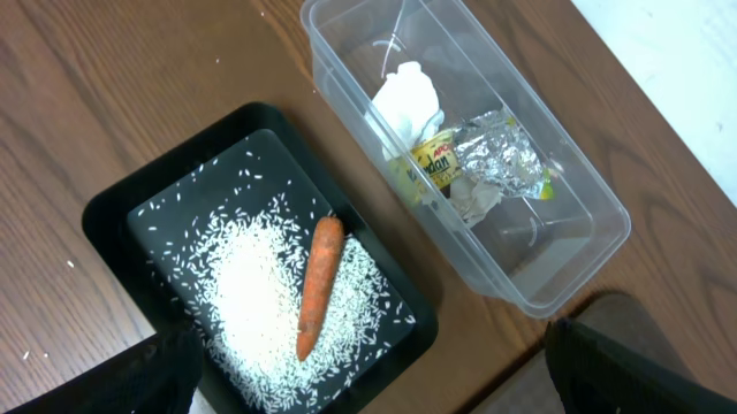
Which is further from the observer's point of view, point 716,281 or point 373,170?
point 716,281

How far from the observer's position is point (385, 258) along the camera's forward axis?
1.158 ft

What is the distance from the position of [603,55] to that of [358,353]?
1.530 feet

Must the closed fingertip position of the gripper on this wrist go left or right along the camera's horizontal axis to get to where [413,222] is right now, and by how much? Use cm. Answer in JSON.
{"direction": "right", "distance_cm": 4.5}

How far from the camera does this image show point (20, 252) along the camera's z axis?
1.041ft

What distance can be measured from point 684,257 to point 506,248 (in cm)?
23.1

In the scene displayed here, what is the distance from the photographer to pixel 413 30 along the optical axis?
1.277 feet

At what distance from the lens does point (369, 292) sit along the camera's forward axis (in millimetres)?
362

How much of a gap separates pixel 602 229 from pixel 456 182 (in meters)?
0.137

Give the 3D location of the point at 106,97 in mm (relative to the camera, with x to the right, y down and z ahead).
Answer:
(-252, -105, 353)

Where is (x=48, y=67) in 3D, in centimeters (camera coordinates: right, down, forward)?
(-30.3, -13.2, 34.9)

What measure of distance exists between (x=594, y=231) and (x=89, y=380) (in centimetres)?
37.4

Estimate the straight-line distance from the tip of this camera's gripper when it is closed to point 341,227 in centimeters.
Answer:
25.0

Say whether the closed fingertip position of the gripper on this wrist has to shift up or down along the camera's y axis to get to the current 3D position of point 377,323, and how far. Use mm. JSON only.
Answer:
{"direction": "down", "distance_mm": 78}

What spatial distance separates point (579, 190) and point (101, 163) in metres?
0.439

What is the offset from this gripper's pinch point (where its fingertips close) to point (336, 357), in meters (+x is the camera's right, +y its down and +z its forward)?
(-0.031, 0.105, 0.251)

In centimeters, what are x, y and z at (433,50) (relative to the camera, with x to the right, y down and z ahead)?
(6.5, -16.3, 38.6)

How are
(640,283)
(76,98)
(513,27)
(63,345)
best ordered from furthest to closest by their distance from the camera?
1. (513,27)
2. (640,283)
3. (76,98)
4. (63,345)

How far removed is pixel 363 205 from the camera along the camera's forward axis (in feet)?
1.243

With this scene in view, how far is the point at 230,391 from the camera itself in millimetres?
325

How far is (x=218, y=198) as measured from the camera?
0.353 meters

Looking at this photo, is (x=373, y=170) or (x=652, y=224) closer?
(x=373, y=170)

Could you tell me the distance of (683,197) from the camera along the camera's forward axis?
452 millimetres

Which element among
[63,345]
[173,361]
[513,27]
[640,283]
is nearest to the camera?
[173,361]

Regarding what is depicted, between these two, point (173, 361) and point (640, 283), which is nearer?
point (173, 361)

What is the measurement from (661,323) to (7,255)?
2.134 feet

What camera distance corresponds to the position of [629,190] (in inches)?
17.33
